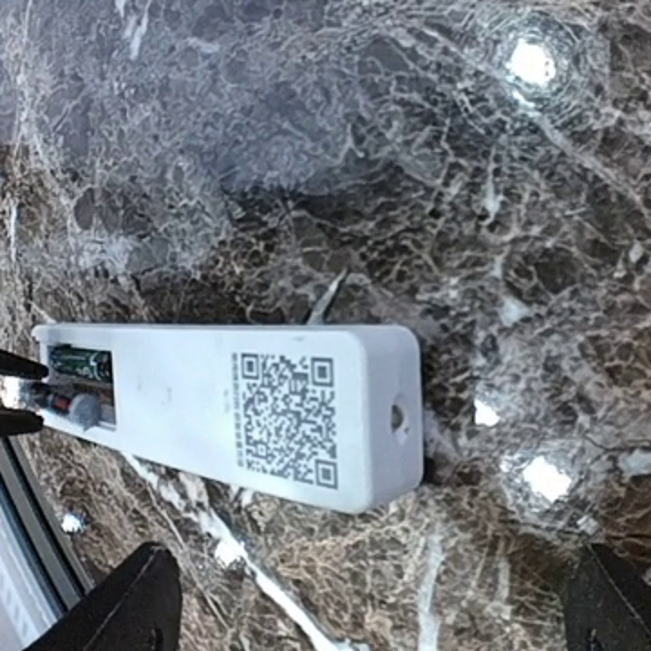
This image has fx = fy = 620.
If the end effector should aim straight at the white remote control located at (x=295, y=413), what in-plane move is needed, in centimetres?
1.6 left; 1.1 up
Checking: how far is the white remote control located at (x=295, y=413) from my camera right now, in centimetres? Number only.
11.7
